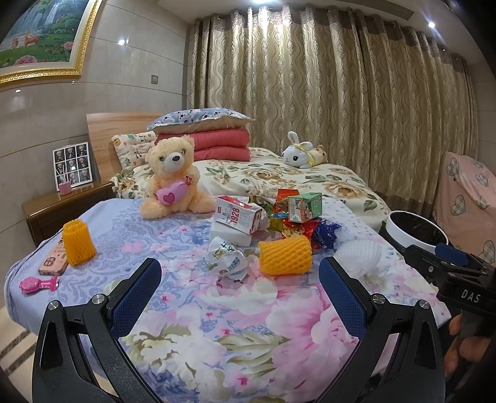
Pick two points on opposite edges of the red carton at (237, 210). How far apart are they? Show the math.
Actual size ≈ 5.1 cm
Endpoints: (233, 227), (240, 201)
Size in pixels = √((240 − 233)² + (227 − 201)²) = 27 px
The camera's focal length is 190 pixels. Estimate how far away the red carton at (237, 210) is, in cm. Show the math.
Depth = focal length × actual size / size in pixels = 190 × 5.1 / 27 = 35.9 cm
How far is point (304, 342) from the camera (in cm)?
16.2
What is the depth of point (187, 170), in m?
0.472
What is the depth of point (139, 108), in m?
1.338
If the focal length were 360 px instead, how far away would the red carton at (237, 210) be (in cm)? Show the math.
Depth = focal length × actual size / size in pixels = 360 × 5.1 / 27 = 68.0 cm
